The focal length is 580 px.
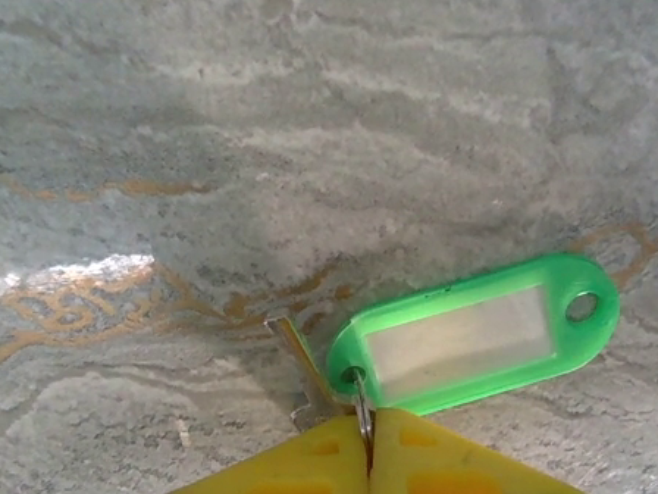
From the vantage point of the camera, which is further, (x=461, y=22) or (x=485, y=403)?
(x=485, y=403)

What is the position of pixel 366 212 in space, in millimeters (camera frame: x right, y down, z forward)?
(6, -5, 85)

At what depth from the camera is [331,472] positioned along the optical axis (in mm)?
74

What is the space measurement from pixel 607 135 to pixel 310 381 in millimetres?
61

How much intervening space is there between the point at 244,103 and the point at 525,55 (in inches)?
1.54

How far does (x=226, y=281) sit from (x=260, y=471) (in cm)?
2.8

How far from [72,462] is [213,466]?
0.024 metres

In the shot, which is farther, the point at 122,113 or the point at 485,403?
the point at 485,403

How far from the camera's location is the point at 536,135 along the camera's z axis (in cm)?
8.1

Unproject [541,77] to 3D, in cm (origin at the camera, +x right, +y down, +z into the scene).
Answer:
(3.0, -2.4, 7.8)

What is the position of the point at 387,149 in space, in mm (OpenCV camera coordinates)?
(8, -14, 81)

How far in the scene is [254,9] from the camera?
73 mm

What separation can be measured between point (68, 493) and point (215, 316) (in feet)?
0.148

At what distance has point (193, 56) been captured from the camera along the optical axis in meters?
0.076

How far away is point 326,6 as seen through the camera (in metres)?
0.073

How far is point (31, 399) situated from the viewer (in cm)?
9.7

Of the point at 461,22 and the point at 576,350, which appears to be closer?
the point at 461,22

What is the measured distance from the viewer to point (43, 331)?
0.300ft

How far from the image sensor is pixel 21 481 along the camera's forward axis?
0.340 feet

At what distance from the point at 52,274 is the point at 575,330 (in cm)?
8.3

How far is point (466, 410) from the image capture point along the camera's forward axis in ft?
0.330
